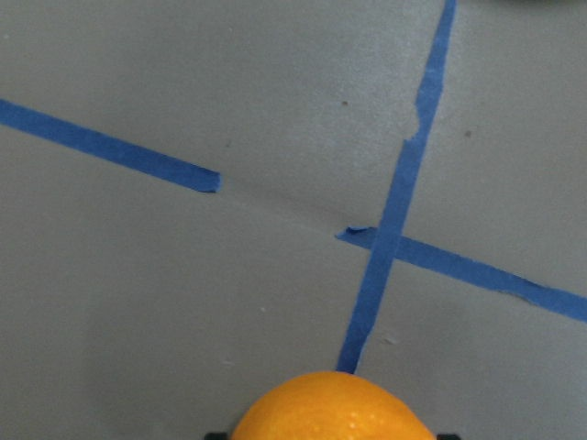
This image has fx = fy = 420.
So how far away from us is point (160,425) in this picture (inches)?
It's 6 inches away.

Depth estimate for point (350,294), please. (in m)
It's roughly 0.17 metres from the lens.

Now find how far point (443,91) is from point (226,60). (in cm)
approx 9 centimetres

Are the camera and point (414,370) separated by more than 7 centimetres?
yes

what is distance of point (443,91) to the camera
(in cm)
That's 18 centimetres.

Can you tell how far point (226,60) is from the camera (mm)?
180 millimetres from the camera.

